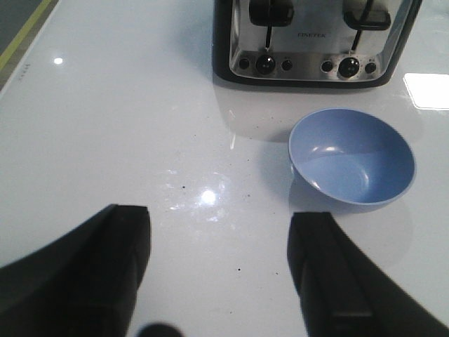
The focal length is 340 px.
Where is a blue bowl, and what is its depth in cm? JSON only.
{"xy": [346, 152], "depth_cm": 43.5}
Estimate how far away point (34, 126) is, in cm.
47.1
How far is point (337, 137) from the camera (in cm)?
43.5
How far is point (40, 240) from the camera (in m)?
0.368
